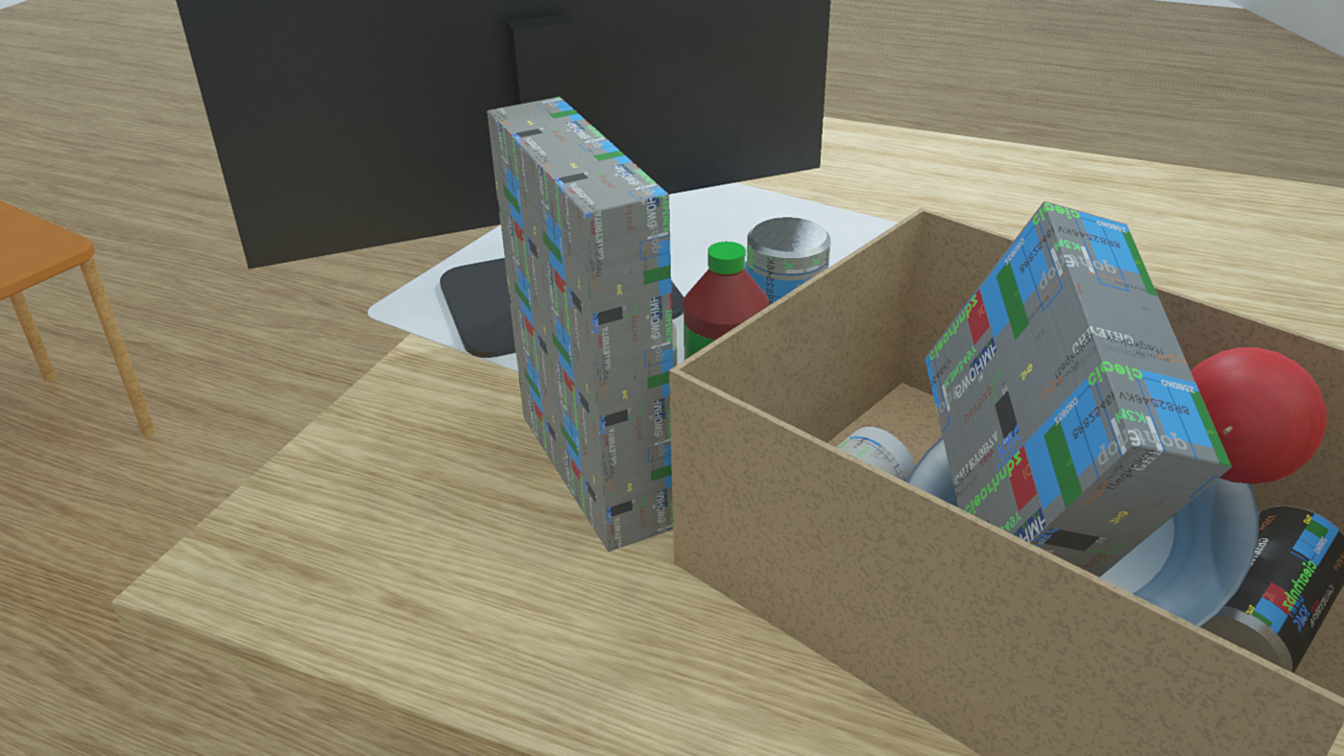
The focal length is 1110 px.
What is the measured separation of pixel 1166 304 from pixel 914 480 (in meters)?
0.214

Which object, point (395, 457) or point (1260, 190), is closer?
point (395, 457)

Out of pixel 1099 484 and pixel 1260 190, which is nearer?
pixel 1099 484

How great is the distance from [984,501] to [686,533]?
205mm

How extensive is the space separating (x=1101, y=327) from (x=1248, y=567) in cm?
17.4

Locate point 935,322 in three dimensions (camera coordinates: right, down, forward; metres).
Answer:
(0.219, -0.046, 0.925)

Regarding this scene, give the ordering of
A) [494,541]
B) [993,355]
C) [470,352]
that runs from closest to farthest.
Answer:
[993,355] → [494,541] → [470,352]

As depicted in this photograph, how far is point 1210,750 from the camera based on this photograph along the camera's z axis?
1.800 ft

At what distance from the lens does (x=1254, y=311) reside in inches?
42.21

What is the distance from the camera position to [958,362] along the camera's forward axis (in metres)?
0.760

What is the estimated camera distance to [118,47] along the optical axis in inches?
179.58

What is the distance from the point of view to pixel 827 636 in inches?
28.33

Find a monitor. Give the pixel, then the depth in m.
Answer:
(420, 85), 0.950 m

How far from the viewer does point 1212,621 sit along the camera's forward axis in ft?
2.209

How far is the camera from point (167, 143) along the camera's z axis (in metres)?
3.736

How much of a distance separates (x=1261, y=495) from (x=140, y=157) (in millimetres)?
3661

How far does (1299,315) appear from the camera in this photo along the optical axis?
41.94 inches

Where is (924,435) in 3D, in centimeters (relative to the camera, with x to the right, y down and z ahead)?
(20.7, 4.7, 91.8)
